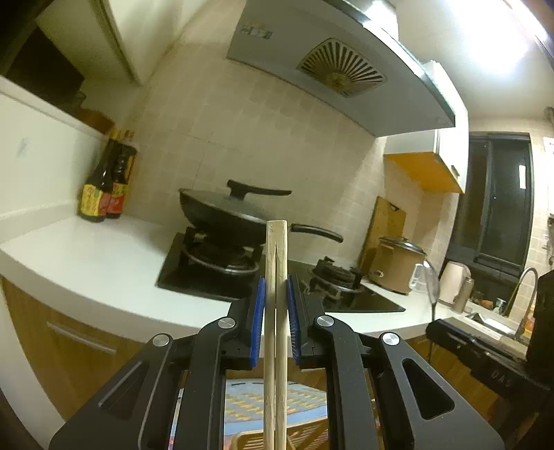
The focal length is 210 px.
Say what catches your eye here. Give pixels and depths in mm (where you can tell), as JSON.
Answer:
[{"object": "range hood", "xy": [312, 59], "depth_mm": 624}, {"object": "holder", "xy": [249, 440]}]

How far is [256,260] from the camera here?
62.4 centimetres

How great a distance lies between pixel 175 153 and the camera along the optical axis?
71.3 cm

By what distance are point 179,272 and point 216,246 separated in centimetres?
17.3

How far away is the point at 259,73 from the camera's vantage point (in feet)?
2.479

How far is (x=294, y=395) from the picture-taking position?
290 mm

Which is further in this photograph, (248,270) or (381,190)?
(381,190)

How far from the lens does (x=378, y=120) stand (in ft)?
2.843

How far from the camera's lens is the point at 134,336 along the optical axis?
8.68 inches

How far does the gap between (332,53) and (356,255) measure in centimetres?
100.4

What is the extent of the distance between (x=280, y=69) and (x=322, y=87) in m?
0.203

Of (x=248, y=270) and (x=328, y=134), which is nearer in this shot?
(x=248, y=270)

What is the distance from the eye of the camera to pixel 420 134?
2.757ft

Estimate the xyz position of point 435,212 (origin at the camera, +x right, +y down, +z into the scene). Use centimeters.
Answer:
(109.8, -12.2, 117.9)

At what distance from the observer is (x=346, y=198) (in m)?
1.033

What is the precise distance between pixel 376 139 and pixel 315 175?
48.1cm

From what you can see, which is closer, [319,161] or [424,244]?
[319,161]

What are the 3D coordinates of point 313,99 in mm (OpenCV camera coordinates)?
(173, -619, 868)
